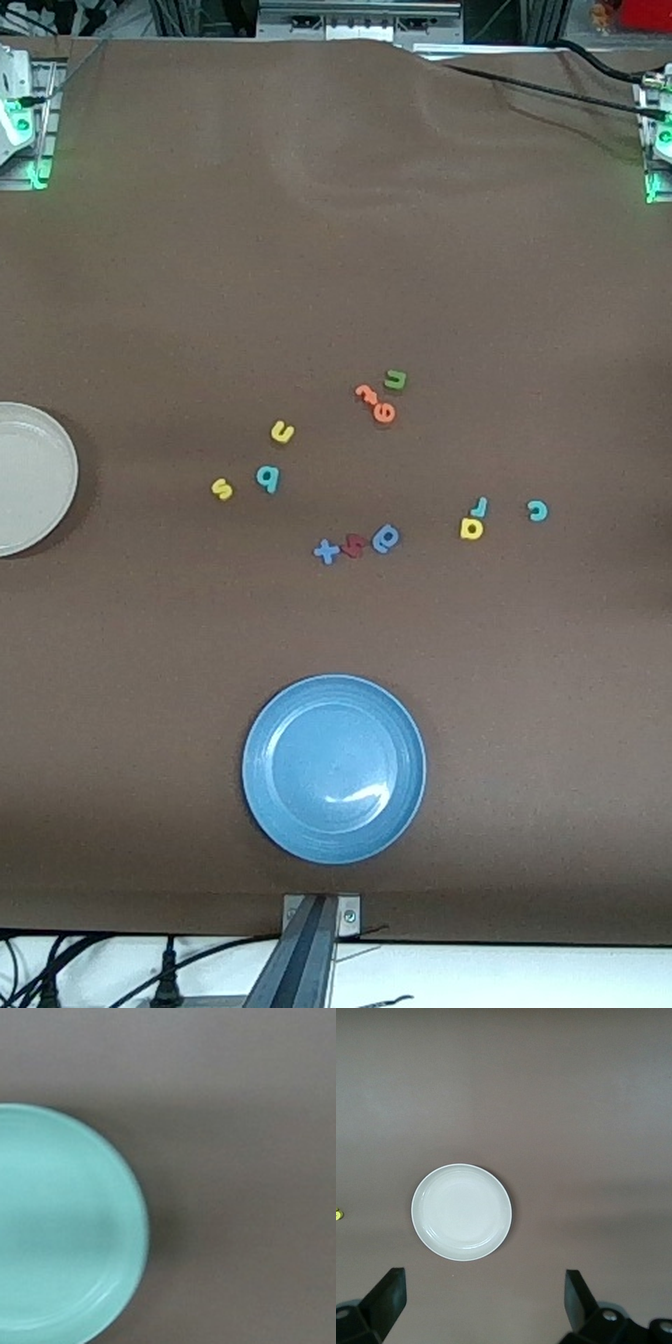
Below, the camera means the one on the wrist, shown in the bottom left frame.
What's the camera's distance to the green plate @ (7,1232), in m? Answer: Looks like 0.457 m.
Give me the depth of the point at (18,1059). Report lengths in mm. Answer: Roughly 430 mm.
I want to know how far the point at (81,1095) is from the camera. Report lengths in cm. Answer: Close to 44.3 cm.
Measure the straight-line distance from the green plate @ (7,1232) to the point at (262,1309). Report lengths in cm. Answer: Close to 21.2 cm.
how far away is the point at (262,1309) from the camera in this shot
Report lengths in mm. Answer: Looks like 505 mm.
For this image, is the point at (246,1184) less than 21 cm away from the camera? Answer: nope
